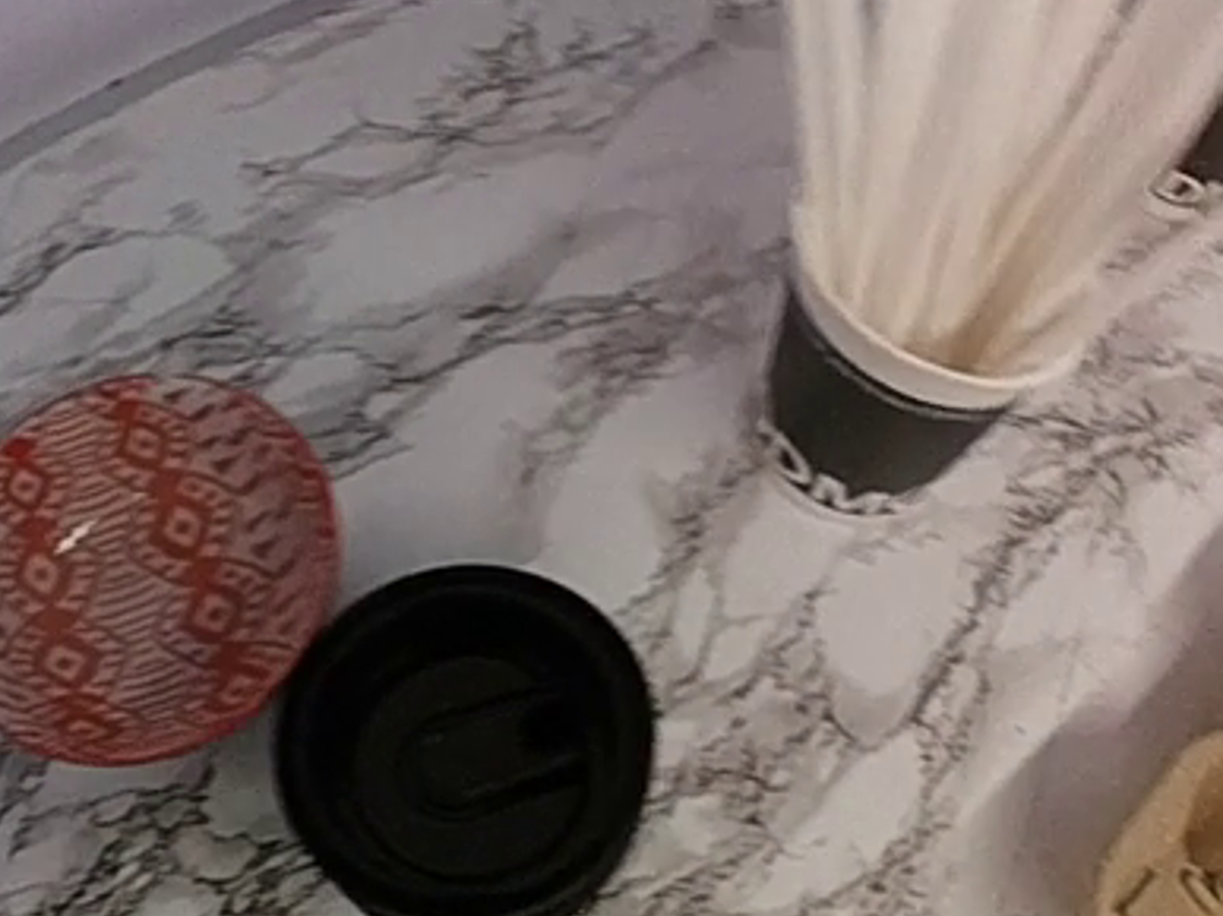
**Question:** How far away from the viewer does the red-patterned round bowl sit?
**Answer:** The red-patterned round bowl has a depth from the camera of 32.4 centimeters.

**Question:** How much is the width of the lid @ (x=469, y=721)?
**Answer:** A grasp on the lid @ (x=469, y=721) requires a jaw opening of about 9.0 centimeters.

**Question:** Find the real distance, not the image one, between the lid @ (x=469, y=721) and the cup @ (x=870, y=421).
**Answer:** The distance separating the lid @ (x=469, y=721) and the cup @ (x=870, y=421) is roughly 13.5 centimeters.

